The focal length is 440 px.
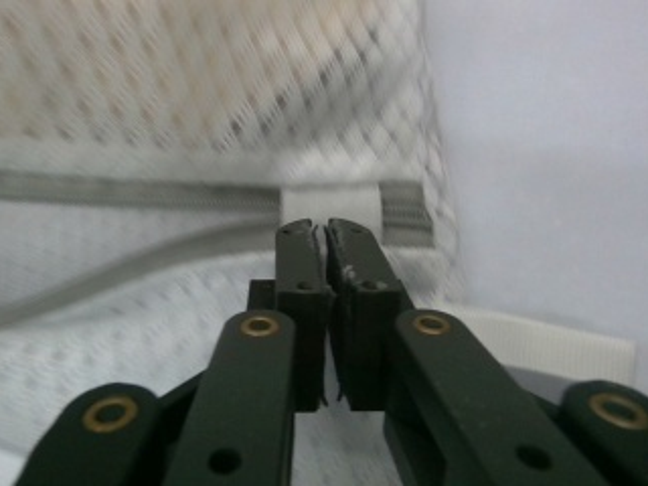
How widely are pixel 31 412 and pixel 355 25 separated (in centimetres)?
16.0

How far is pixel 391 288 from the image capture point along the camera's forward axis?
80 mm

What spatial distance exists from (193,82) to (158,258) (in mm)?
58

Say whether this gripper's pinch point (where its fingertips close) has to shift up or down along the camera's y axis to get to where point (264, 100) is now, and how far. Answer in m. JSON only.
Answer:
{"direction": "up", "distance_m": 0.049}

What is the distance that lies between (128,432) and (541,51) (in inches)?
6.05

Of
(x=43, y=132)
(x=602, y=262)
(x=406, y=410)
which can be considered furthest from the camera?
(x=43, y=132)

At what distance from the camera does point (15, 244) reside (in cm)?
16.0

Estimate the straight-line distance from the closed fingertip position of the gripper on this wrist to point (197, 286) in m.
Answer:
0.048

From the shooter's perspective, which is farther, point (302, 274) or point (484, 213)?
point (484, 213)

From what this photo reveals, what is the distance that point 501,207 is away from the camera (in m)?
0.141

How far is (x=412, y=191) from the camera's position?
0.402 ft

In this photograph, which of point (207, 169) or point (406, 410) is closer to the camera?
point (406, 410)

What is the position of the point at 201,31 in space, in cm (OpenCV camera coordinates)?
(-3.9, -6.7, 13.5)

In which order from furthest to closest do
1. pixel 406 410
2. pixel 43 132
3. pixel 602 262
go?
pixel 43 132 > pixel 602 262 > pixel 406 410

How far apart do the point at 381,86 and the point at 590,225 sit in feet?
0.237

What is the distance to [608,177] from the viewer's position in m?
0.129

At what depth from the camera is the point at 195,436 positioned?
0.162ft

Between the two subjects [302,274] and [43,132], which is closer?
[302,274]

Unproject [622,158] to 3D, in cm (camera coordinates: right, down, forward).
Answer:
(8.3, -2.3, 12.8)

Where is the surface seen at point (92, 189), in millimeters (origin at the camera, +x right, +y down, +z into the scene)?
(-83, -19, 152)

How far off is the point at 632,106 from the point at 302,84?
0.094 metres

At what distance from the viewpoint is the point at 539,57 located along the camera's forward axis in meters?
0.142

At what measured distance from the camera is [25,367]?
5.72 inches

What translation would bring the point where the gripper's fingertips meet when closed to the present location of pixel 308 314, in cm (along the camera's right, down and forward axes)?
(-0.4, 0.6, -3.3)

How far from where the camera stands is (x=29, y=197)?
158 mm

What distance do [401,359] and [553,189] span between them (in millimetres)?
93

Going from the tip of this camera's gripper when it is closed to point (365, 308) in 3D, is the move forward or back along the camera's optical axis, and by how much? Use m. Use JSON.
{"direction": "back", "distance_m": 0.034}
